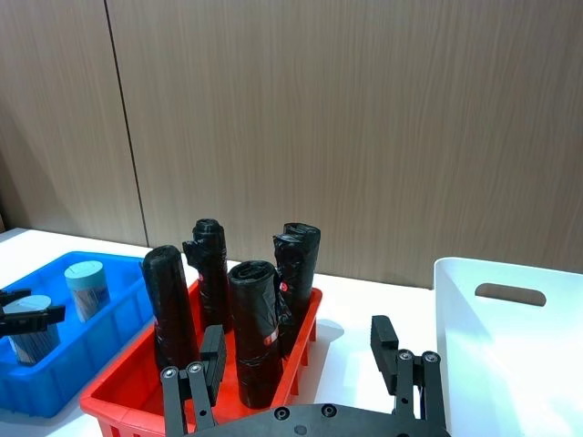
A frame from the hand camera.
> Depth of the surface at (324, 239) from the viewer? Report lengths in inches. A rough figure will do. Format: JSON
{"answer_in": 25}
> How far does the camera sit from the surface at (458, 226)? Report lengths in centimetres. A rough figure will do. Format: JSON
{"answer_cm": 55}
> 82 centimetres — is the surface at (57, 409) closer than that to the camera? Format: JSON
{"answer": true}
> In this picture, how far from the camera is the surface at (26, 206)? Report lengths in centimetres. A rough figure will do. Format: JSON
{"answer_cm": 83}
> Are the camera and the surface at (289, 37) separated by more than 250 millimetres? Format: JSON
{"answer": true}
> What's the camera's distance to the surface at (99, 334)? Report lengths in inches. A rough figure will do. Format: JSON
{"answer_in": 17}
